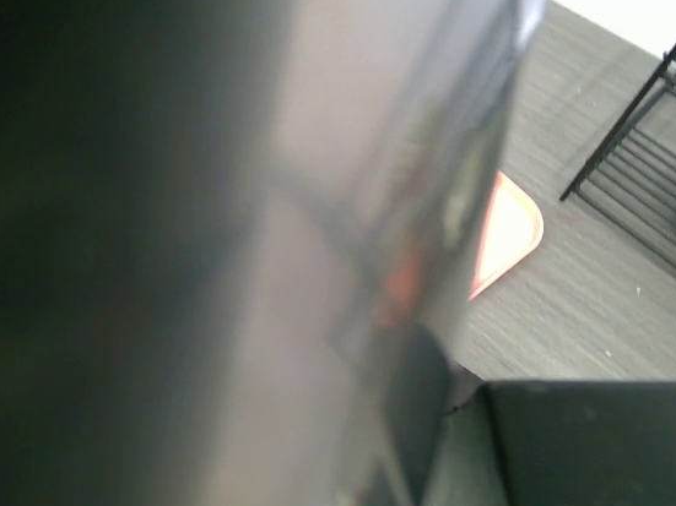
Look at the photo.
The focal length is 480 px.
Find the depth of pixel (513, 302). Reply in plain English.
The camera is 36.7cm from pixel (513, 302).
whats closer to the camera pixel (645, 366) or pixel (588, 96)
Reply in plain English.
That's pixel (645, 366).
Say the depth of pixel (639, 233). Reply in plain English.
It's roughly 39.3cm from the lens.
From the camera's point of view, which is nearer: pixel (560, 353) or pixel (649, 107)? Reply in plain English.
The closer one is pixel (560, 353).
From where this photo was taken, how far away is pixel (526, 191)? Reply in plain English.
Its depth is about 41.4cm.
